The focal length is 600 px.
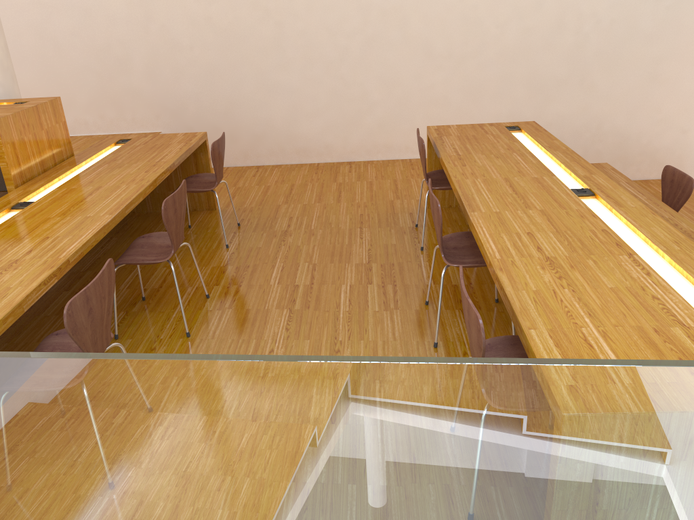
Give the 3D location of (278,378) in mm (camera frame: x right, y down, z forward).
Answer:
(-155, 266, 1352)

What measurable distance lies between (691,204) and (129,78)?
5.13m

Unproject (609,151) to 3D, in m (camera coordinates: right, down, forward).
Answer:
(2.51, -1.04, 5.74)

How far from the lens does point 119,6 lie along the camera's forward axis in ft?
17.4

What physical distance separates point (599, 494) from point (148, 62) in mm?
5317

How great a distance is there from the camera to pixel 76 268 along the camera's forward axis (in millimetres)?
3800

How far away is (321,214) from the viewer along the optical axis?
4.49m

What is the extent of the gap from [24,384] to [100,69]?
4.84 m

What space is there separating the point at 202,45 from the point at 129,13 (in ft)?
2.24

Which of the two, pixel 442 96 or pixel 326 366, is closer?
pixel 326 366

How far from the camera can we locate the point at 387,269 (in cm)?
354

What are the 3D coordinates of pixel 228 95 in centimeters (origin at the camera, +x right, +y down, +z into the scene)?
(-111, -154, 562)

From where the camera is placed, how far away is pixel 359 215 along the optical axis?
14.5 ft

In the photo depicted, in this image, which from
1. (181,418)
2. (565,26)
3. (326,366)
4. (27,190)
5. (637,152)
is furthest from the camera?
(637,152)

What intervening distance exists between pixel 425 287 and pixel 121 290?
1743mm

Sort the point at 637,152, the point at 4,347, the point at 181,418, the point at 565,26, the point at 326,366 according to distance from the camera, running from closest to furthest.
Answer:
the point at 326,366 < the point at 181,418 < the point at 4,347 < the point at 565,26 < the point at 637,152

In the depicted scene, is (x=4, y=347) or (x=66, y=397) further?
(x=4, y=347)

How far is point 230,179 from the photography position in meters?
5.49

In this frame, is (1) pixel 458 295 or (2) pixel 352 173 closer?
(1) pixel 458 295

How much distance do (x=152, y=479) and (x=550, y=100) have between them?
511cm

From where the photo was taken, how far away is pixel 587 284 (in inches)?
76.7

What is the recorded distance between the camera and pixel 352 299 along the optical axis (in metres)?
3.22

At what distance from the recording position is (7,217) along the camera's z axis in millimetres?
2959
